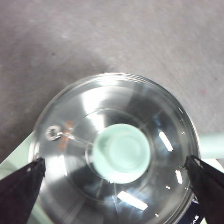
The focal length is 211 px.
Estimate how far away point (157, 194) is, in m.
0.203
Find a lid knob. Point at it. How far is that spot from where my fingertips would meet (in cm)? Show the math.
Where the fingertips would meet: at (118, 163), depth ≈ 12.3 cm
Lid knob: at (121, 153), depth ≈ 15.4 cm
Ahead = object depth - fingertip depth = 15.4 - 12.3 = 3.1 cm
Right of the fingertips ≈ 0.2 cm
Down from the fingertips ≈ 0.0 cm
Distance = √(ahead² + right² + down²) = √(3.1² + 0.2² + 0.0²) = 3.1 cm
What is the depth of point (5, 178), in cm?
9.6
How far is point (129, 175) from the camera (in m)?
0.167
